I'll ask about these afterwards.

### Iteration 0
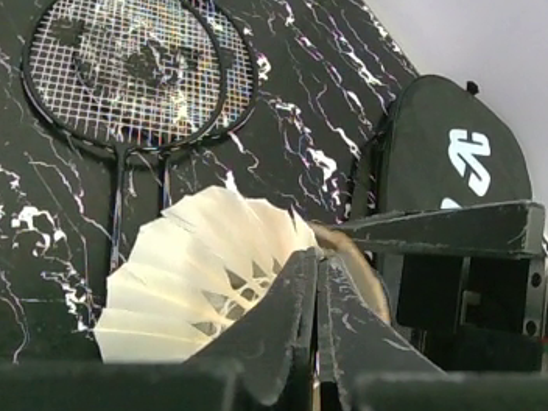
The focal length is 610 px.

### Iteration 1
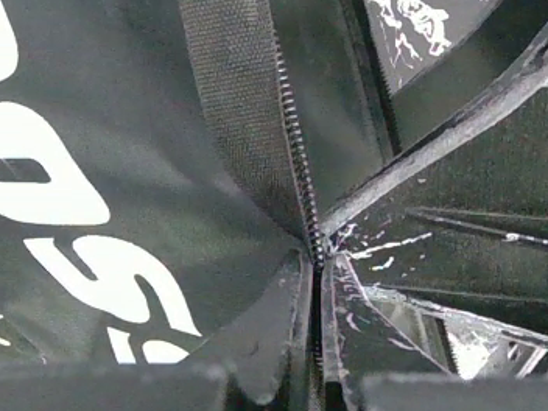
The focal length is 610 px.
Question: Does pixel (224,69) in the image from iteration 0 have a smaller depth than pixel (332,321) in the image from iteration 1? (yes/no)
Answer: no

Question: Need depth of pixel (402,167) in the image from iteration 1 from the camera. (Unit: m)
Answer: 0.135 m

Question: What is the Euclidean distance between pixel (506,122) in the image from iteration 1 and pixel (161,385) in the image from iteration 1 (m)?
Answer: 0.111 m

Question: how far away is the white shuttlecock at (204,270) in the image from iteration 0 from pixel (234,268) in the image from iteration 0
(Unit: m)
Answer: 0.008 m

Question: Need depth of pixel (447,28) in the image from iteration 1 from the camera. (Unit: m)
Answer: 0.356 m

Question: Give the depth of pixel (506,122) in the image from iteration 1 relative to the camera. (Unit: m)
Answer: 0.126 m

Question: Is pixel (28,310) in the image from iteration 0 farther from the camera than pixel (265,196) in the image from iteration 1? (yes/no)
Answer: yes

